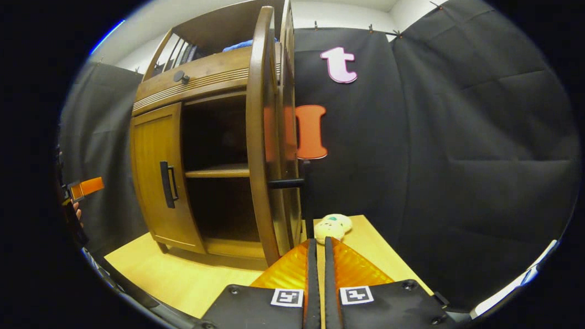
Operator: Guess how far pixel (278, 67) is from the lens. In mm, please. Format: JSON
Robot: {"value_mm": 376}
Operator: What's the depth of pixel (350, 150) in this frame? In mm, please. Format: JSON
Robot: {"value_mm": 929}
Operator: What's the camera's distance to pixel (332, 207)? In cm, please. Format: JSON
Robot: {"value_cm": 98}
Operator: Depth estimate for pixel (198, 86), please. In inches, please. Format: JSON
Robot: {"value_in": 16}
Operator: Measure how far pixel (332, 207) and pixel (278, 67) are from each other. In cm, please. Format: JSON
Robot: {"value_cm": 87}
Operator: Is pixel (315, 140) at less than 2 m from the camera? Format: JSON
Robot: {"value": true}
